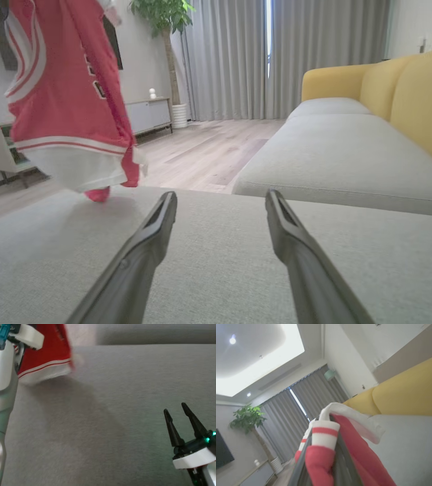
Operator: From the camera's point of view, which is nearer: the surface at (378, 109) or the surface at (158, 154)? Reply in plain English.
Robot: The surface at (378, 109) is the nearer one.
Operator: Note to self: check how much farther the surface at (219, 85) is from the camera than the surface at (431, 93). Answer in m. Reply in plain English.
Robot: About 3.08 m further away.
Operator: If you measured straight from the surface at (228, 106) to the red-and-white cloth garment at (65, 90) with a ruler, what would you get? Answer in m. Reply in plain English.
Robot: They're about 3.71 m apart.
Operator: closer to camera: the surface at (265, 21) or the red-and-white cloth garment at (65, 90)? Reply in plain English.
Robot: Going with the red-and-white cloth garment at (65, 90).
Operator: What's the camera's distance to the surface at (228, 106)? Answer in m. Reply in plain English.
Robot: It's 3.91 m away.
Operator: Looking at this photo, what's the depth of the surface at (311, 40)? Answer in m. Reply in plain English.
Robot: Maybe 3.14 m.
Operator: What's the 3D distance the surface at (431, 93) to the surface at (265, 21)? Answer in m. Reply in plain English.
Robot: Looks like 3.07 m.
